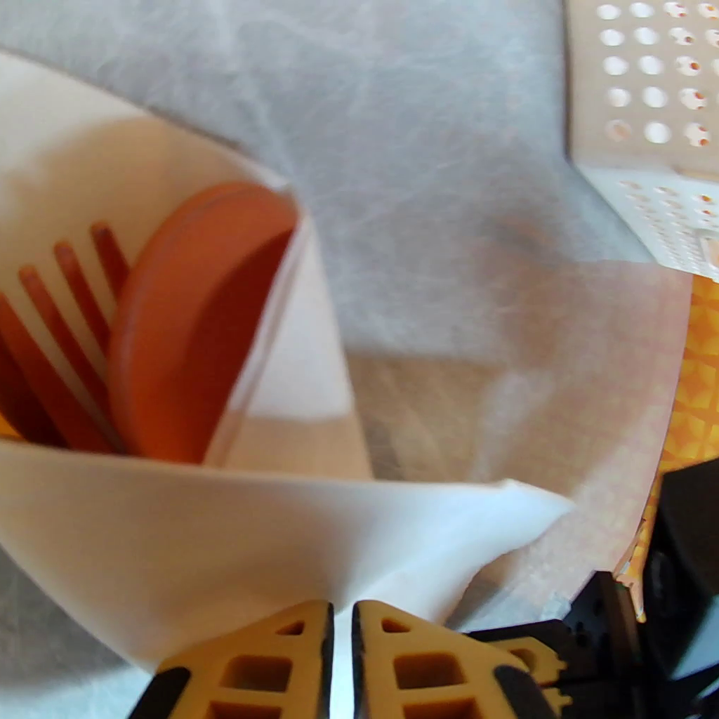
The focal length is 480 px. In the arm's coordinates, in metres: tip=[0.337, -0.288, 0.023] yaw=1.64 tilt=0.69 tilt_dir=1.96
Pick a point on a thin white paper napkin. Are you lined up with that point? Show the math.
Thin white paper napkin: at (157, 534)
Where the gripper would land if lowered vertically: (272, 566)
Gap right in the picture ≈ -0.029 m
Gap up in the picture ≈ 0.027 m
Picture right, in the arm's axes = (cos(yaw), sin(yaw)) = (cos(1.64), sin(1.64)) = (-0.069, 0.998)
Picture up, in the arm's axes = (-sin(yaw), cos(yaw)) = (-0.998, -0.069)
Move = gap right * picture right + gap up * picture up = -0.029 * (-0.069, 0.998) + 0.027 * (-0.998, -0.069) = (-0.025, -0.031) m
Target = tip + move = (0.337, -0.288) + (-0.025, -0.031) = (0.312, -0.319) m
Distance to move = sqrt((-0.025)^2 + (-0.031)^2) = 0.040 m
Lined up (within 0.02 m)? 0.040 >= 0.02, so no
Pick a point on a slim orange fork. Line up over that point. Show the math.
Slim orange fork: at (57, 321)
Where the gripper would land if lowered vertically: (272, 566)
Gap right in the picture ≈ -0.038 m
Gap up in the picture ≈ 0.060 m
Picture right, in the arm's axes = (cos(yaw), sin(yaw)) = (cos(1.64), sin(1.64)) = (-0.069, 0.998)
Picture up, in the arm's axes = (-sin(yaw), cos(yaw)) = (-0.998, -0.069)
Move = gap right * picture right + gap up * picture up = -0.038 * (-0.069, 0.998) + 0.060 * (-0.998, -0.069) = (-0.057, -0.042) m
Target = tip + move = (0.337, -0.288) + (-0.057, -0.042) = (0.280, -0.330) m
Distance to move = sqrt((-0.057)^2 + (-0.042)^2) = 0.071 m
Lined up to begin with (within 0.02 m)? 0.071 >= 0.02, so no
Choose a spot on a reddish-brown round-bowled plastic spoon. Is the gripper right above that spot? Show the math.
Reddish-brown round-bowled plastic spoon: at (194, 321)
Where the gripper would land if lowered vertically: (272, 566)
Gap right in the picture ≈ -0.019 m
Gap up in the picture ≈ 0.057 m
Picture right, in the arm's axes = (cos(yaw), sin(yaw)) = (cos(1.64), sin(1.64)) = (-0.069, 0.998)
Picture up, in the arm's axes = (-sin(yaw), cos(yaw)) = (-0.998, -0.069)
Move = gap right * picture right + gap up * picture up = -0.019 * (-0.069, 0.998) + 0.057 * (-0.998, -0.069) = (-0.056, -0.023) m
Target = tip + move = (0.337, -0.288) + (-0.056, -0.023) = (0.281, -0.311) m
Distance to move = sqrt((-0.056)^2 + (-0.023)^2) = 0.061 m
Lined up (within 0.02 m)? 0.061 >= 0.02, so no
